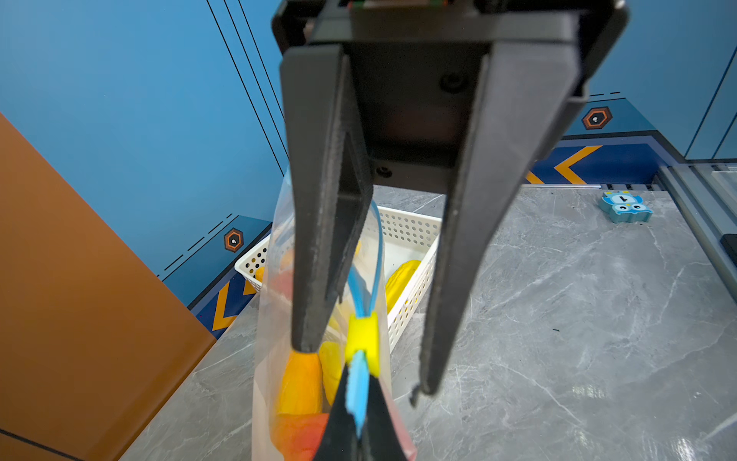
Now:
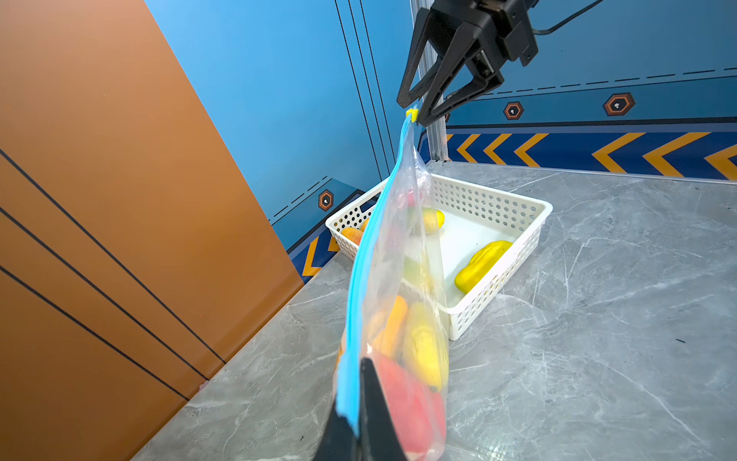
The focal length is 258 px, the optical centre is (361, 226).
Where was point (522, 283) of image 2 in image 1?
hidden
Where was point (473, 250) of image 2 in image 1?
[390, 272]
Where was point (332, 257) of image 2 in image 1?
[249, 301]
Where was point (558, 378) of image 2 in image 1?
[470, 391]
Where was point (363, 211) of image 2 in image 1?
[279, 245]
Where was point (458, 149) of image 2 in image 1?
hidden
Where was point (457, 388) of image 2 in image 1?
hidden
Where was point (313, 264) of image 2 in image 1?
[226, 314]
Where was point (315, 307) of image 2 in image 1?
[228, 367]
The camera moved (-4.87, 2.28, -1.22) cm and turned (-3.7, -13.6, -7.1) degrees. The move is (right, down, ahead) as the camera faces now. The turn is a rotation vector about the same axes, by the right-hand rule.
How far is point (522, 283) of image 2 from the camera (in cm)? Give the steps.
Same point in image 1: hidden, so can't triangulate
Estimated depth: about 41.2 cm
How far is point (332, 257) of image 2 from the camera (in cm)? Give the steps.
Same point in image 1: (249, 301)
Lens distortion: small
With the camera's turn undone = (249, 301) rotated by (3.7, 13.6, 7.1) degrees = (311, 269)
Parallax in x = 311 - 332 = -21 px
Pixels from centre = 311 - 361 = -50 px
Depth = (focal length * move right - pixels from centre * move ahead) / parallax = (258 * (-4.87) - (-50) * (-1.22)) / (-21) = (-1256.46 - 61) / (-21) = -1317.46 / (-21) = 62.7 cm
